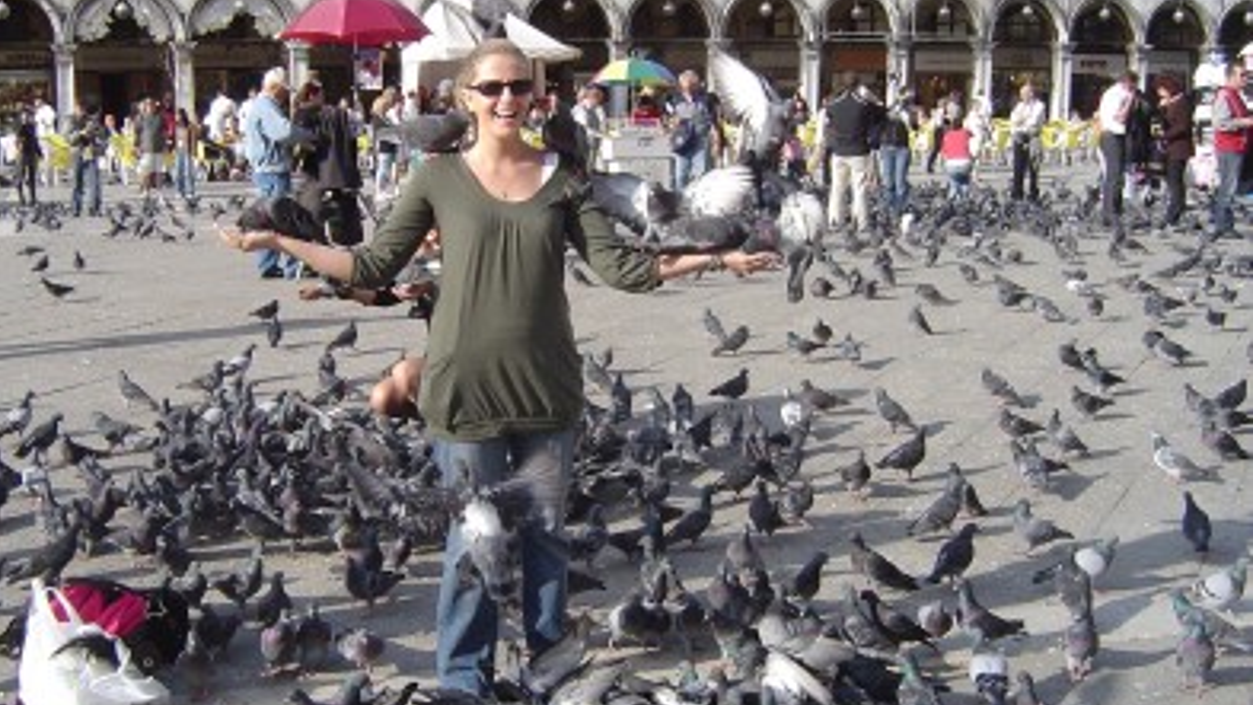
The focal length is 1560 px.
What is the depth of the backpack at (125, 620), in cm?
428.9
